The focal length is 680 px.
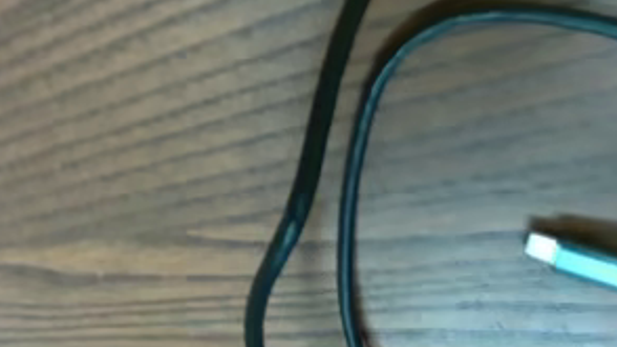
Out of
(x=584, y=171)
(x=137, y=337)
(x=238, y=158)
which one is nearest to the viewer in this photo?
(x=584, y=171)

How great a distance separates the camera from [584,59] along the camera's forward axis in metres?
0.163

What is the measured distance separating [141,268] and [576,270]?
132 mm

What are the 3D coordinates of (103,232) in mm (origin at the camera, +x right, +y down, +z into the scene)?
(-66, 19, 220)

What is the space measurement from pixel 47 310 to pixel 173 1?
12.2 centimetres

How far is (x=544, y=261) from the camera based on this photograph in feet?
0.593

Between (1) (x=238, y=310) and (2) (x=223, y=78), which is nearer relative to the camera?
(2) (x=223, y=78)

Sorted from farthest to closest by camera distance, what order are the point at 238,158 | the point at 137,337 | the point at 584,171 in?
the point at 137,337, the point at 238,158, the point at 584,171

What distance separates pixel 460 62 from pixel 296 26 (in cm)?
4.3

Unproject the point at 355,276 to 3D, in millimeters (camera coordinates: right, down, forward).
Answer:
(14, 30, 201)

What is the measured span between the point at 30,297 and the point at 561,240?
6.95 inches

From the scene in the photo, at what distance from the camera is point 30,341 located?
247 millimetres

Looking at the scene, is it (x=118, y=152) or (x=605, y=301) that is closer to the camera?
(x=605, y=301)

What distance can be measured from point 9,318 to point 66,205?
57 mm

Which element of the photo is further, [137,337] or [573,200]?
[137,337]

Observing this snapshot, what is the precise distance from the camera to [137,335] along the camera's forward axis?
23.3cm

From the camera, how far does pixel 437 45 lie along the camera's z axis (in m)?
0.171

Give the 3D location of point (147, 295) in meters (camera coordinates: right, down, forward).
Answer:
(-0.053, 0.040, 0.225)

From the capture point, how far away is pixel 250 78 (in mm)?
187

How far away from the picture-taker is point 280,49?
0.182 metres

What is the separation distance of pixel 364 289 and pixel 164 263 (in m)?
0.065

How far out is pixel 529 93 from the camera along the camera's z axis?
169 millimetres

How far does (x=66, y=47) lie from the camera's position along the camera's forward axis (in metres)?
0.199
